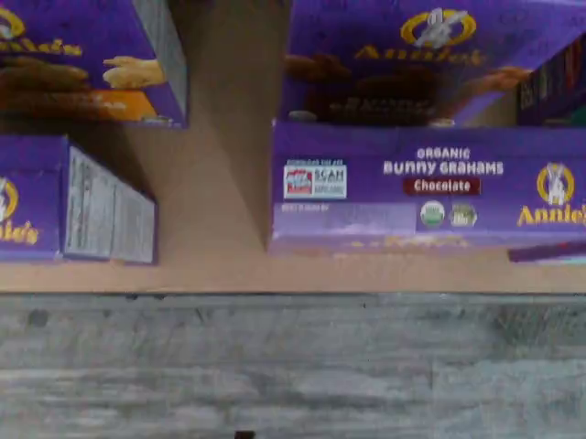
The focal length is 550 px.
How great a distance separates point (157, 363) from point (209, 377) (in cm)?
4.5

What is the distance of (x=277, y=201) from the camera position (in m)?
0.215

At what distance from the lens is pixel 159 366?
0.467 metres

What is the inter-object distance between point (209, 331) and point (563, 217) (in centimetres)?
32.4

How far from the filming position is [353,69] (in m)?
0.305

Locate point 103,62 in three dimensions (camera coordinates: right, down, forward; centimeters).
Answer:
(-10.3, -8.8, 29.1)

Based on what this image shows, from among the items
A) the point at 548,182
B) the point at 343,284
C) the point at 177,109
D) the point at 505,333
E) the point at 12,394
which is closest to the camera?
the point at 548,182

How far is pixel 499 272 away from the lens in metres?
0.426

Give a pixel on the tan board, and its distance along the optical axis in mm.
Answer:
(215,174), 416 mm

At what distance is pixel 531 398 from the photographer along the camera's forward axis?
19.24 inches

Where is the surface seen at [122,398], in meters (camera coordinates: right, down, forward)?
(-0.149, 0.140, 0.462)

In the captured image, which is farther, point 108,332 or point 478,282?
point 108,332

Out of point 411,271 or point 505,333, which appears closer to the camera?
point 411,271

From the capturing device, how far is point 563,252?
1.144ft

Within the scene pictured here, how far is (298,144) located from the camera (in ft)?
0.712

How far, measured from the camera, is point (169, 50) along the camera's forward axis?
1.071ft

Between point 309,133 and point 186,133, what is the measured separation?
0.723 ft

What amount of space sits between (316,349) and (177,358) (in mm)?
119
